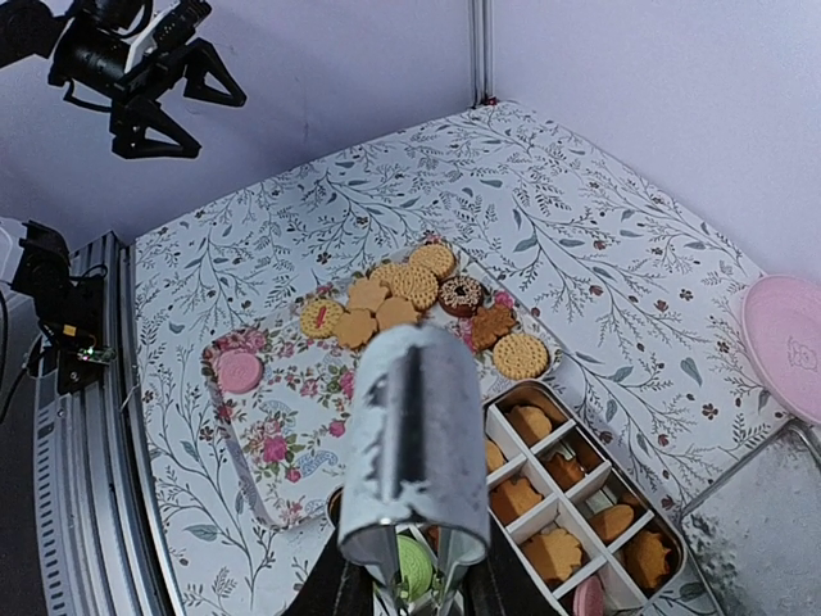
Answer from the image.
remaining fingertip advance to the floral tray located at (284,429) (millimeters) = 216
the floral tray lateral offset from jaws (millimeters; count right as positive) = -111
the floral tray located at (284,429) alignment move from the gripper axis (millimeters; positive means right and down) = -111, 161
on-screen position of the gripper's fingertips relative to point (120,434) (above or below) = below
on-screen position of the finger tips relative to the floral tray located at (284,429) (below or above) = below
